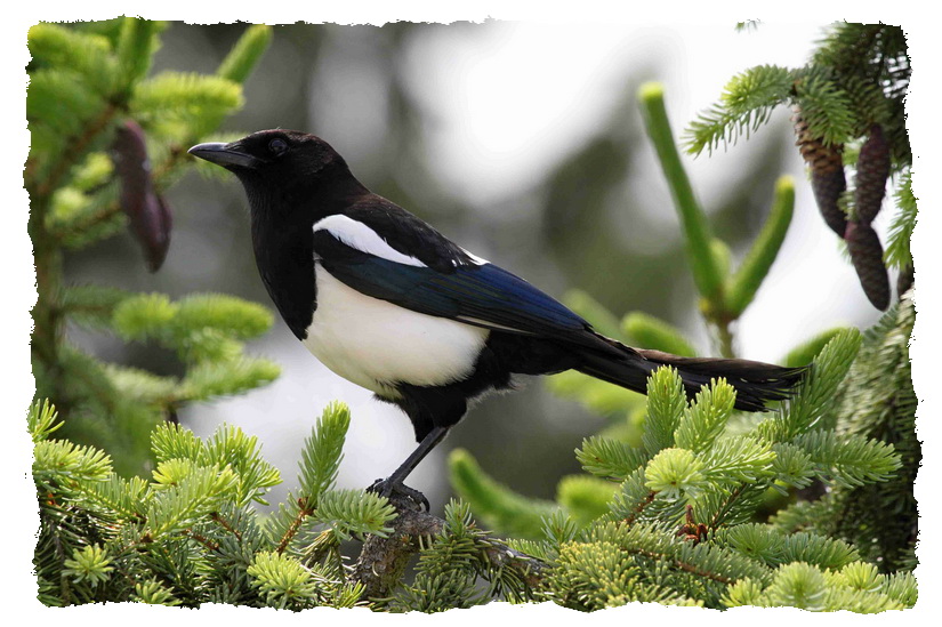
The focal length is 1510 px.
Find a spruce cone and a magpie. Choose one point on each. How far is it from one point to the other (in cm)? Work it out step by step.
Spruce cone: at (141, 194), depth ≈ 101.5 cm
Magpie: at (423, 298), depth ≈ 95.8 cm
Difference across the image ≈ 20.4 cm
Depth difference = 101.5 − 95.8 = 5.7 cm
Straight-line distance = √(difference across the image² + depth difference²) = √(20.4² + 5.7²) = 21.2 cm
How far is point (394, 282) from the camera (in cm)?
95.9
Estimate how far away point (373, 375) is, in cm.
95.7
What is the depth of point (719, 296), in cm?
100.3
